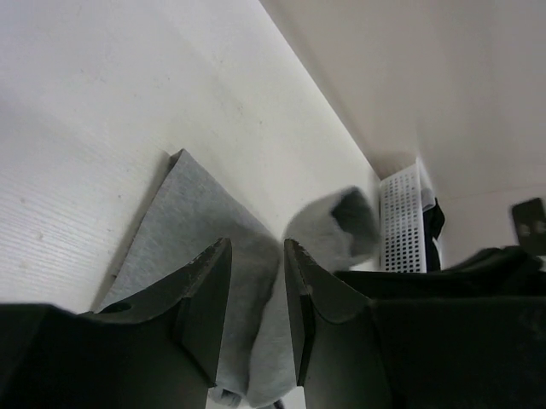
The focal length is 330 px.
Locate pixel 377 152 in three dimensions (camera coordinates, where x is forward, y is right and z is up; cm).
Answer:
(82.3, 27.5, 14.2)

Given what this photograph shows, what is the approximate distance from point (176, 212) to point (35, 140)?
11.9 centimetres

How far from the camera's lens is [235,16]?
44.1 cm

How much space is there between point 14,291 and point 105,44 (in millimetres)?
204

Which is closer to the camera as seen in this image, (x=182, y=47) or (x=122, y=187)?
(x=122, y=187)

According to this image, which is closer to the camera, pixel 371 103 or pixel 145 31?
pixel 145 31

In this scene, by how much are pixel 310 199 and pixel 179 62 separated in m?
0.283

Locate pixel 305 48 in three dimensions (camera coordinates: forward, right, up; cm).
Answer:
(59.2, 7.0, 28.7)

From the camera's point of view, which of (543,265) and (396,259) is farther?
(396,259)

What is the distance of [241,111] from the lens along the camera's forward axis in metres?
0.419

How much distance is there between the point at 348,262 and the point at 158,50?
26.7cm

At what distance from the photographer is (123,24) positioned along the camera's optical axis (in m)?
0.294

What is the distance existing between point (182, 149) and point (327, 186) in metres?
0.331

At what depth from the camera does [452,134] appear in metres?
0.723

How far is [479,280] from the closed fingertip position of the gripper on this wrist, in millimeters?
149

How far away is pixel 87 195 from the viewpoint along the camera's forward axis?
245mm

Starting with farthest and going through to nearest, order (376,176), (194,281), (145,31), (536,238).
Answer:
(376,176)
(145,31)
(536,238)
(194,281)

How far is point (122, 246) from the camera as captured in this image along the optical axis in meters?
0.262

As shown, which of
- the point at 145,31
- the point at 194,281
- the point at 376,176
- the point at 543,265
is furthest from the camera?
the point at 376,176

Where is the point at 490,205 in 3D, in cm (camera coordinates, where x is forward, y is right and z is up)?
(88.0, 59.7, 1.0)

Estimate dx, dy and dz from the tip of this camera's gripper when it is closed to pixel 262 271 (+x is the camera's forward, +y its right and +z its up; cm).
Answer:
(21.8, 0.0, -5.2)

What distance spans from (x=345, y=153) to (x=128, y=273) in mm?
538

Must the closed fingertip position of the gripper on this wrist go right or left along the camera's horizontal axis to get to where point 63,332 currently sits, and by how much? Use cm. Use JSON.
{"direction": "left", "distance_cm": 1.8}

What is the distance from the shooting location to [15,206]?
0.208 m

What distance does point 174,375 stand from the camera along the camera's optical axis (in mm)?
68

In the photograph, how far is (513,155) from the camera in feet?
2.441

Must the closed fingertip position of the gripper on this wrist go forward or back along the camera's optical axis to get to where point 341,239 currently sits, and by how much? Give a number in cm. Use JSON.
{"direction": "forward", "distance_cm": 8.5}
